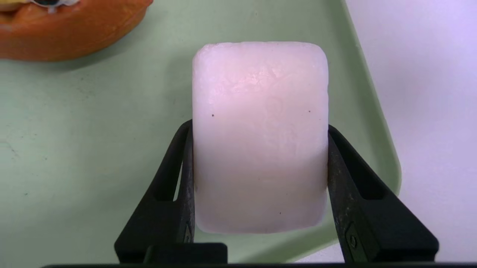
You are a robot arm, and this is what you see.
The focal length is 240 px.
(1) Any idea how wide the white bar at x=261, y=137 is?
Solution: approximately 63 mm
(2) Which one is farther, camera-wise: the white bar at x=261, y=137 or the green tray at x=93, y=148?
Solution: the green tray
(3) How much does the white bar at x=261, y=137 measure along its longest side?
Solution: approximately 89 mm
